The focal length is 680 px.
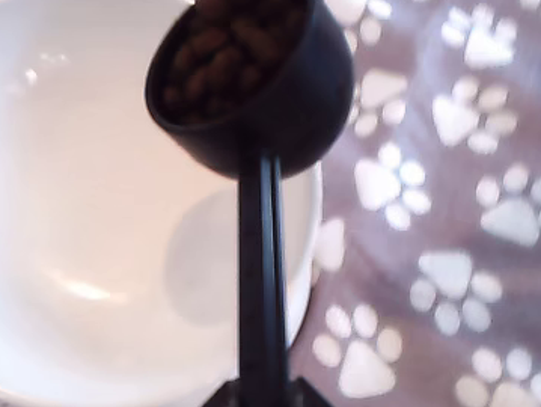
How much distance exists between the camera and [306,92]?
144 millimetres

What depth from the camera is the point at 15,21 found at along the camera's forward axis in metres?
0.212

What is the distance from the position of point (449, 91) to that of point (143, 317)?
0.525ft

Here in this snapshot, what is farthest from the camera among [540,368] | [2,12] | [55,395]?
[540,368]

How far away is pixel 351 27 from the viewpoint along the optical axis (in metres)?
0.304

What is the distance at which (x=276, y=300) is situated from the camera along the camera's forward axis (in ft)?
0.420

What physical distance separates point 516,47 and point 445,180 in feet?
0.228

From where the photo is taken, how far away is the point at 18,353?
0.193 m

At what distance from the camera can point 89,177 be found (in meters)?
0.228

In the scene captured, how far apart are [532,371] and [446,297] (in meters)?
0.037

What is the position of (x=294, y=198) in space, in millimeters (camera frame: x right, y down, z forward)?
(7, -2, 208)

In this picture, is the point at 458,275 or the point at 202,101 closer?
the point at 202,101

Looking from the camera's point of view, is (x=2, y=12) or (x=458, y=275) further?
(x=458, y=275)

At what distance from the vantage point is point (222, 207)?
0.727 ft

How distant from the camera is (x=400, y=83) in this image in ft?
0.949

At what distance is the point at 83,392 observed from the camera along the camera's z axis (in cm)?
18.5

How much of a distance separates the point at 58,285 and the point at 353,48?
16.2 centimetres

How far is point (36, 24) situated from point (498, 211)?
175 mm

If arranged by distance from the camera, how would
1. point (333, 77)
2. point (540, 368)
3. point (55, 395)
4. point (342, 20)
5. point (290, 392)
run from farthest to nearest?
point (342, 20) → point (540, 368) → point (55, 395) → point (333, 77) → point (290, 392)

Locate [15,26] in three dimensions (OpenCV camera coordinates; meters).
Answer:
(-0.078, -0.054, 0.212)

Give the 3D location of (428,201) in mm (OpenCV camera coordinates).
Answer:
(61, -1, 265)

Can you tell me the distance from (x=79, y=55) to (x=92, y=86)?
0.43 inches

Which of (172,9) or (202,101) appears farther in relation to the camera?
(172,9)
